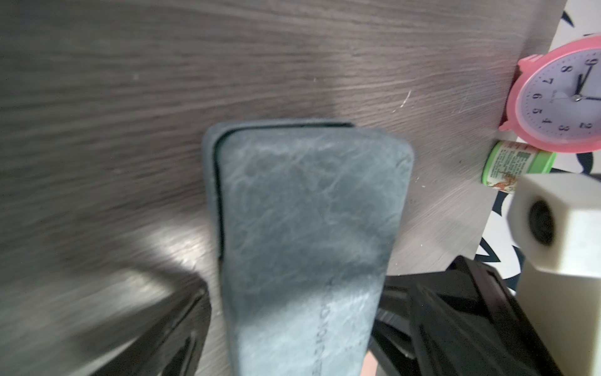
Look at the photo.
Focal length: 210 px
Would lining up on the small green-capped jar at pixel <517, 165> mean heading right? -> yes
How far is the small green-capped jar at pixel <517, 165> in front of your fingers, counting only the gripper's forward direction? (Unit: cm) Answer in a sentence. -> Depth-wise, along the approach, the small green-capped jar at pixel <517, 165> lies in front of the fingers by 17.7 cm.
